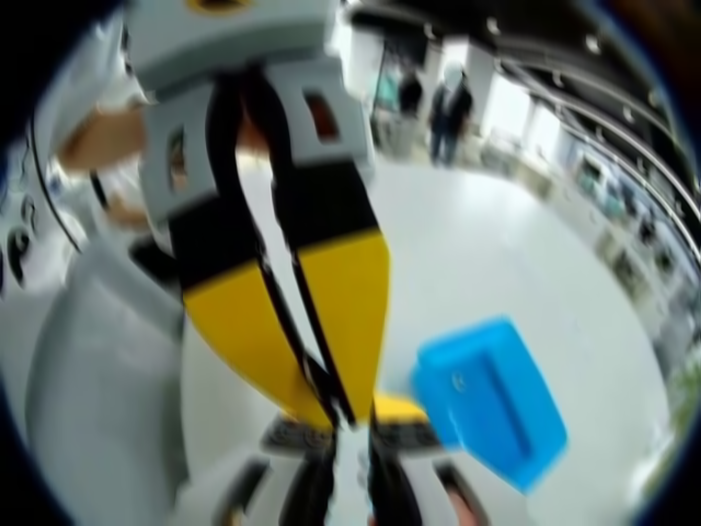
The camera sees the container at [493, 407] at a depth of 19.1 cm.
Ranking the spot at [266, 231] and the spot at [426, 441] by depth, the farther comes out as the spot at [266, 231].
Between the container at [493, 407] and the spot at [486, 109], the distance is 445.4 cm.
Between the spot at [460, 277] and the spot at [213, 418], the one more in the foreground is the spot at [213, 418].
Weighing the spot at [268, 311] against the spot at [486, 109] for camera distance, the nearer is the spot at [268, 311].
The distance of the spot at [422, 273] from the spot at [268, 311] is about 30.1 cm.
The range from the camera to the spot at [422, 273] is 32.8 cm.
